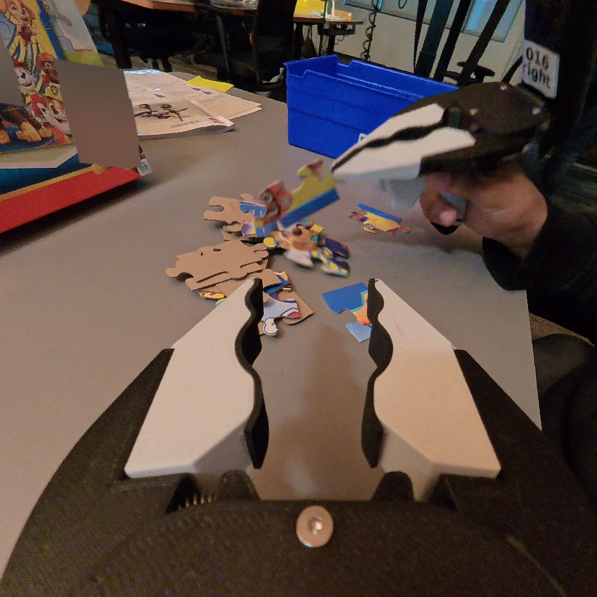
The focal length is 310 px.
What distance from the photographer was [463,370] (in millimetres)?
82

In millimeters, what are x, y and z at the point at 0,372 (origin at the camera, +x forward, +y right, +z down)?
(189, -168, 43)

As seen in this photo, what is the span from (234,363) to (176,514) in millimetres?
41

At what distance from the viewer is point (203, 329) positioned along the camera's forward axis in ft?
0.340

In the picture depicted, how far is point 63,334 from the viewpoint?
0.212 metres

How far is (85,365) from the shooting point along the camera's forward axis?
197 mm

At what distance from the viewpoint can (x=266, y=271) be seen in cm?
26.4

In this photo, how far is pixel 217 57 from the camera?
2232mm

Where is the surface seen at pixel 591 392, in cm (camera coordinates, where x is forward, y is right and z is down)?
(24.3, 25.0, 8.0)

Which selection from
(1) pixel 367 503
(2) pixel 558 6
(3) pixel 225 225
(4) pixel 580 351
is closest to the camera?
(1) pixel 367 503

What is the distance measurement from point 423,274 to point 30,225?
14.08 inches

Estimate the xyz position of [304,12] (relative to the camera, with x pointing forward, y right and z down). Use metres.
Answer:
(3.420, 0.091, -2.959)

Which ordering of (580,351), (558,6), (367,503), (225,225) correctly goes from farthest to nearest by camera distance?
(580,351) → (225,225) → (558,6) → (367,503)

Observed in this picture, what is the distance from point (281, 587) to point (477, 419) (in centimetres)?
5.3

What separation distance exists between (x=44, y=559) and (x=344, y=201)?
39.9 cm

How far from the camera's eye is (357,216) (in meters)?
0.375

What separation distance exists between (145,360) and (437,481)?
0.190m

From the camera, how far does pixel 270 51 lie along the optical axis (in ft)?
7.181

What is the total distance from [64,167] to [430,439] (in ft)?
1.143

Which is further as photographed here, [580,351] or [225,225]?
[580,351]

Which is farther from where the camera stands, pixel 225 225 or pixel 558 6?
pixel 225 225

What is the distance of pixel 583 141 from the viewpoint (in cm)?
134.3
